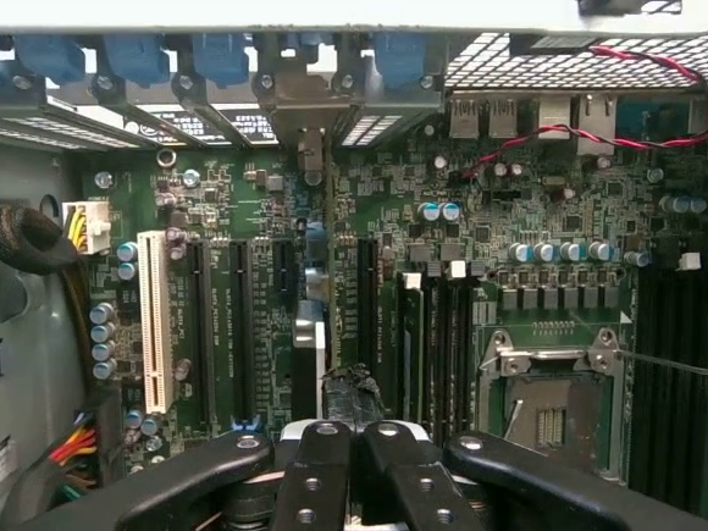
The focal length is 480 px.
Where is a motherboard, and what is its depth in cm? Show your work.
Location: (476, 286)
Opposite edges: (90, 288), (636, 299)
Apparent size = √((636 − 90)² + (299 − 288)²) = 546 px
Physical size ≈ 27.4 cm
Depth = focal length × physical size / apparent size = 480 × 27.4 / 546 = 24.1 cm
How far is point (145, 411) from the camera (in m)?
0.24
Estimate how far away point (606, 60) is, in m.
0.15
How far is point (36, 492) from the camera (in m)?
0.18
